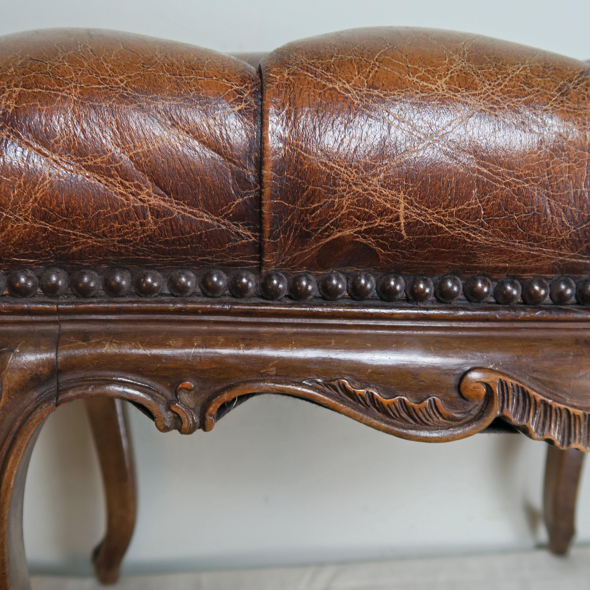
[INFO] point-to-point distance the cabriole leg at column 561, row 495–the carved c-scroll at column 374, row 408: 38.1 cm
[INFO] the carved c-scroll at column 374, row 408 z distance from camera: 25.0 cm
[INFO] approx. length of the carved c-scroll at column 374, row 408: 10.0 cm
